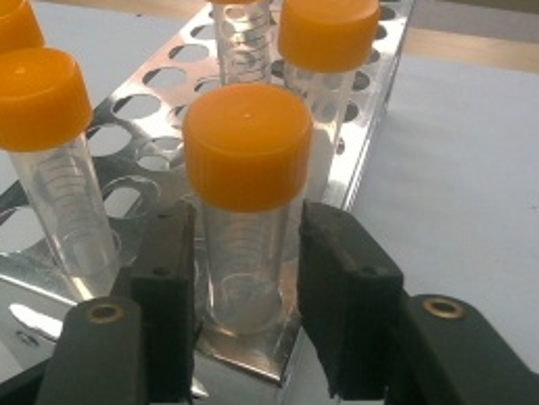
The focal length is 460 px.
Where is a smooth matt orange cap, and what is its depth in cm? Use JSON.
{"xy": [326, 21], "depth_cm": 9.0}
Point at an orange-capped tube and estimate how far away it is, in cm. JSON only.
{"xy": [247, 120], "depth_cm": 6.5}
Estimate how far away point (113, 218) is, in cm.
13.5
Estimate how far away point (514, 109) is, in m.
0.298
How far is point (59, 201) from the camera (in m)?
0.102
